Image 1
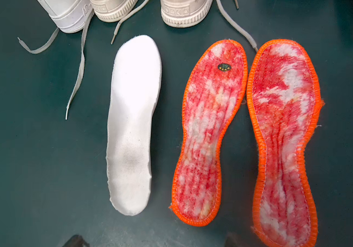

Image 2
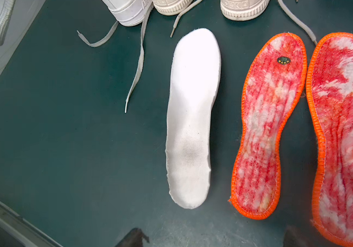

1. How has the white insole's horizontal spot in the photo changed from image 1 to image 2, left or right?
Right.
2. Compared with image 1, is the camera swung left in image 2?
Yes.
